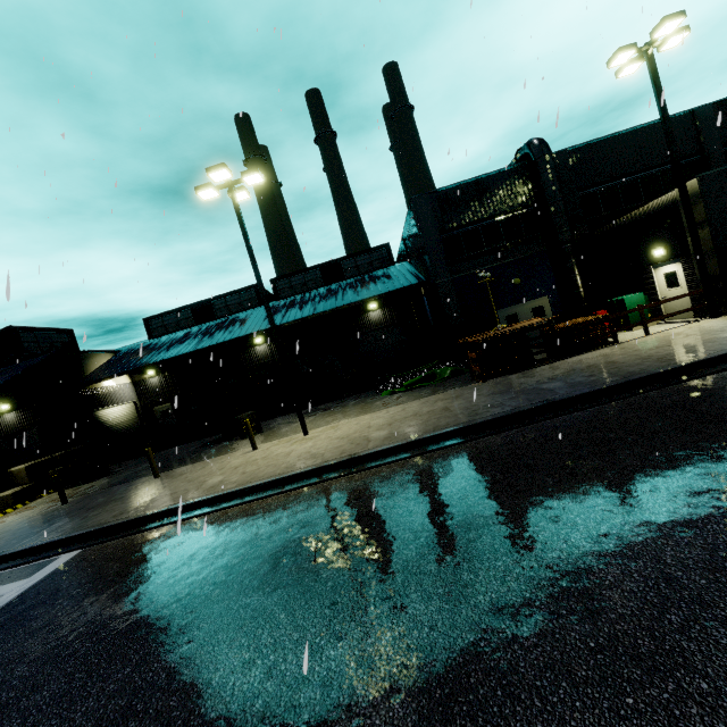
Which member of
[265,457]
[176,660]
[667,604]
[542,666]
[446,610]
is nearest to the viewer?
[542,666]

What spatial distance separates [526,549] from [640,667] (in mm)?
1643

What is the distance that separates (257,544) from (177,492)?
5731mm

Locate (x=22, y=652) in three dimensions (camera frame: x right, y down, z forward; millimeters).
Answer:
(-4981, 4219, 5305)

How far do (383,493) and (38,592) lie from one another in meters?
7.20

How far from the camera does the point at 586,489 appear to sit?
17.1 ft

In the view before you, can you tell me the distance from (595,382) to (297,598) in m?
8.80

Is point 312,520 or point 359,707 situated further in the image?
point 312,520

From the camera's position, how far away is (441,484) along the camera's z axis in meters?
6.77

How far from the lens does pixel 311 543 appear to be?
5.99 metres

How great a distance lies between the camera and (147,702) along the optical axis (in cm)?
372

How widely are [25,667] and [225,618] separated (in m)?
2.91

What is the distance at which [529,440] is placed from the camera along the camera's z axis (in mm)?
7633

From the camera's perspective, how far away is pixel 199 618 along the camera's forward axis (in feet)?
16.0

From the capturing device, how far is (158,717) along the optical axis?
3504mm

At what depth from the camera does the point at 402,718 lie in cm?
283

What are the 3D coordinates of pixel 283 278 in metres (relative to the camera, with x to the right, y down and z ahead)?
(-7.00, -7.40, 31.78)

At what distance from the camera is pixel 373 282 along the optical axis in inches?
1011

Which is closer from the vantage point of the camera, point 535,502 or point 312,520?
point 535,502

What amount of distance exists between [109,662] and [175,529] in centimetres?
422

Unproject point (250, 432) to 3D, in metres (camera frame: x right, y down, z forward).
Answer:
(-4.29, 2.61, 13.81)

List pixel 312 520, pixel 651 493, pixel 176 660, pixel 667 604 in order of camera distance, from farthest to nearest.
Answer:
pixel 312 520
pixel 651 493
pixel 176 660
pixel 667 604
